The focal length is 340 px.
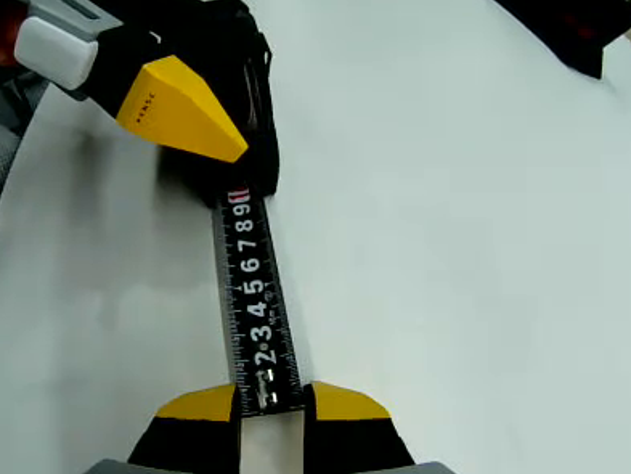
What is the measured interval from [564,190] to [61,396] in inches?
12.51

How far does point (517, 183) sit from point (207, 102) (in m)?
0.183

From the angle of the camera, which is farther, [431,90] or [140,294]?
[431,90]

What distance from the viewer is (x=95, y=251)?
0.157m

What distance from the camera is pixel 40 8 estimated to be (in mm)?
69

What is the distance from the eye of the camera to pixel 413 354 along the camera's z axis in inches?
5.48

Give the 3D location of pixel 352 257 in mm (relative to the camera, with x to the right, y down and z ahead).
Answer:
(18, 10, 160)

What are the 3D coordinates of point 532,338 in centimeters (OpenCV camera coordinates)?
(11.1, 5.2, 14.1)

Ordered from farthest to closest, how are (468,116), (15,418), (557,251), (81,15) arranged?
(468,116) → (557,251) → (15,418) → (81,15)

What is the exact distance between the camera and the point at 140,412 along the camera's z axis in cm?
12.1

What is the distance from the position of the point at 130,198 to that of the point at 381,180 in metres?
0.143

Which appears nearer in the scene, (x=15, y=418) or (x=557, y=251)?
(x=15, y=418)

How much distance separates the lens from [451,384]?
0.132 m

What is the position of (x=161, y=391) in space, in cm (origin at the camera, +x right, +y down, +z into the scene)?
(-6.5, 6.9, 12.6)

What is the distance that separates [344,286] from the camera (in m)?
0.153

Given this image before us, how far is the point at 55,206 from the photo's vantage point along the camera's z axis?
171 mm

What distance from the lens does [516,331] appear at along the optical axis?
14.3 centimetres

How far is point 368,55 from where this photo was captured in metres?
0.239

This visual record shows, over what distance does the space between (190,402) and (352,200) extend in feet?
0.411

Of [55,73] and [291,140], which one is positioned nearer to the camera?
[55,73]

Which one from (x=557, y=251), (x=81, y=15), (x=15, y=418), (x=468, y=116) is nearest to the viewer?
(x=81, y=15)

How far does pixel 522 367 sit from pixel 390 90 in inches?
7.50

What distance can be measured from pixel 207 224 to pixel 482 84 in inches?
9.17
